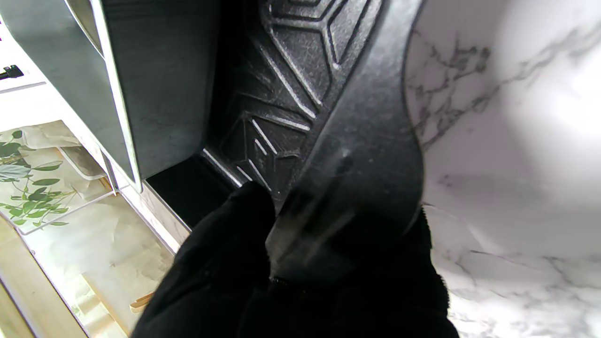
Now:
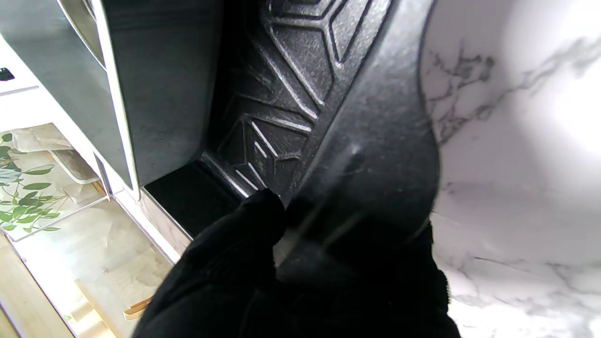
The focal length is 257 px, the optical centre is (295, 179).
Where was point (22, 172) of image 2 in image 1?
[32, 168]
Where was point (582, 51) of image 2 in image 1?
[578, 41]
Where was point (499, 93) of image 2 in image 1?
[495, 84]
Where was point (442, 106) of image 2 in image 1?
[438, 98]
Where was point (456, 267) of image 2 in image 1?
[453, 261]
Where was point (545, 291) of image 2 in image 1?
[542, 285]
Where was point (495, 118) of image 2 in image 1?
[490, 110]
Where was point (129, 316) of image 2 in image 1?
[135, 309]
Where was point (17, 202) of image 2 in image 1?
[26, 197]
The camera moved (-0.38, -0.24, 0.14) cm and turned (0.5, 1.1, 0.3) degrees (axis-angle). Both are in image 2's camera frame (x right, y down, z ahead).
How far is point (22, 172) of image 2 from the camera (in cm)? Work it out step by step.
In image 1: (32, 168)
Lens distortion: small
Corrected for the turn = (32, 168) rotated by (-0.5, -1.1, -0.3) degrees = (22, 171)
Shift in y = 171 - 172 = -1 px, too small to triangulate
Depth by eye ≈ 73.9 cm
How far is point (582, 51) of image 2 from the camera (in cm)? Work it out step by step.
In image 1: (578, 41)
Lens distortion: too large to triangulate
Depth by eye ≈ 7.4 cm
